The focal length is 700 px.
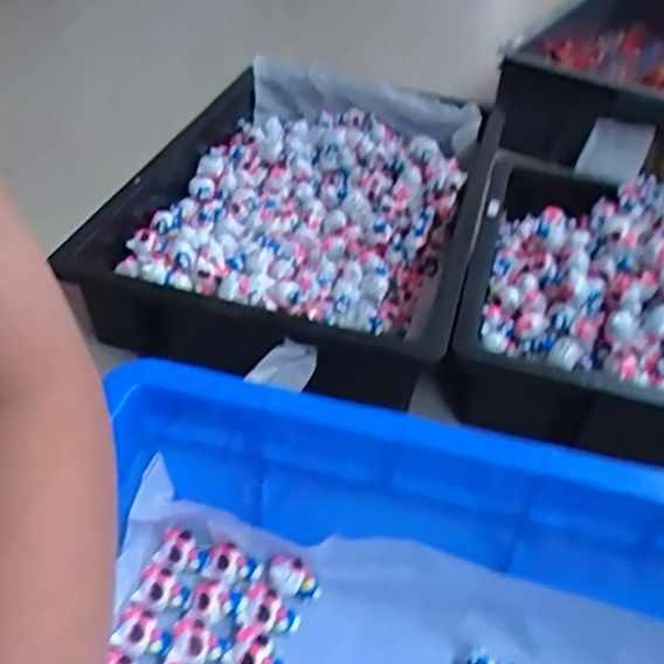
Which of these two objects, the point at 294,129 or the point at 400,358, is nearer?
the point at 400,358

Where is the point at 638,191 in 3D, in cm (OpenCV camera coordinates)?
(30.5, -14.0, 69.8)

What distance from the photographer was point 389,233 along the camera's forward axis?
0.68 metres

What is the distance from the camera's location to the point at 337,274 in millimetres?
664

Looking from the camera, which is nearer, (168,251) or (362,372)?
(362,372)

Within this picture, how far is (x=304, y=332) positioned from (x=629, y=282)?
0.814 ft

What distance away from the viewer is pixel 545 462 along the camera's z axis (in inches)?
13.93

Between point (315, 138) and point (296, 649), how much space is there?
1.858 feet

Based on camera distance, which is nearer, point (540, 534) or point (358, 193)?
point (540, 534)

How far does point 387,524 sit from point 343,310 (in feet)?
0.89

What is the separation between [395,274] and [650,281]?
221mm

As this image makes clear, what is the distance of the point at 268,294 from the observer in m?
0.61

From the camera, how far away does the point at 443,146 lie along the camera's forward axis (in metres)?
0.79

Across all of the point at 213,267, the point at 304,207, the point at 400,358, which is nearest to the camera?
the point at 400,358

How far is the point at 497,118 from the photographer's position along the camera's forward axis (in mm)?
807

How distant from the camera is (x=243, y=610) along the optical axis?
421 millimetres

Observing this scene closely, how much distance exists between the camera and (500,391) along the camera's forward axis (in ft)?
1.60

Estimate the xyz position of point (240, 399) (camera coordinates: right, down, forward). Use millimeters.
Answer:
(-49, 36, 375)

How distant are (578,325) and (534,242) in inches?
4.30

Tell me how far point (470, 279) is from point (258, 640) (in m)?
0.33

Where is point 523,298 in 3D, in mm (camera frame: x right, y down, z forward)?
(153, -27, 563)

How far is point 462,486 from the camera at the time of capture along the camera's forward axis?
14.67 inches

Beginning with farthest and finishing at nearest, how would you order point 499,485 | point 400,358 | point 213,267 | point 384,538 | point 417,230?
point 417,230 → point 213,267 → point 400,358 → point 384,538 → point 499,485
